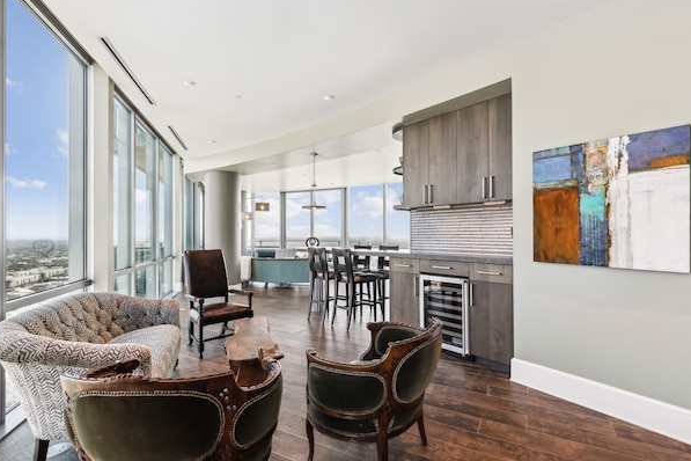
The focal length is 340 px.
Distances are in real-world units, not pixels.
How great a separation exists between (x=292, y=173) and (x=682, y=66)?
26.7 feet

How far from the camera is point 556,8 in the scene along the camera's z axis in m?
2.62

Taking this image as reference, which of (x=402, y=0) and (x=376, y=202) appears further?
(x=376, y=202)

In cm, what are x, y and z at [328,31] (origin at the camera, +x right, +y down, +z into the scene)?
(-15, -168, 285)

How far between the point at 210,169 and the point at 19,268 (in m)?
5.46

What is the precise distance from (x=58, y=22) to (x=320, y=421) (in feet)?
12.3

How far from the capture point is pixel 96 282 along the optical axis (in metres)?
3.59

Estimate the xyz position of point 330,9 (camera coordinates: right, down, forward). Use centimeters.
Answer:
(-12, -168, 257)

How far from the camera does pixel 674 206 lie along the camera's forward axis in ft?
7.33

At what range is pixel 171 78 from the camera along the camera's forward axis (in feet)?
12.0

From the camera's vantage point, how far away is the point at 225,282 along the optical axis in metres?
4.50

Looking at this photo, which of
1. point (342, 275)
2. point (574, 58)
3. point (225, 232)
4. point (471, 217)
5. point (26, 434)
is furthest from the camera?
point (225, 232)

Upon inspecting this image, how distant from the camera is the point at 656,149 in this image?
7.56 ft

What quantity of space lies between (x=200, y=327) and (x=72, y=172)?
2037 mm

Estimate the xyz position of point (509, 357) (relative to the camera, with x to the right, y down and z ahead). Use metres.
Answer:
(1.54, 1.19, 3.24)

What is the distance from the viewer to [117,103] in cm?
427

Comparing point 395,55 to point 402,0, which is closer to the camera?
point 402,0

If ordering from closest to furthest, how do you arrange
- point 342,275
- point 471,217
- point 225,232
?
point 471,217, point 342,275, point 225,232

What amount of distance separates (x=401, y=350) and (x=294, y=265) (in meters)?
6.22

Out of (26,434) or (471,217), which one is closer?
(26,434)

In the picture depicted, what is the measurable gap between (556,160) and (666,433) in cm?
201

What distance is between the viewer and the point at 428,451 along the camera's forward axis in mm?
2089

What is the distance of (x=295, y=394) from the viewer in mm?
2835
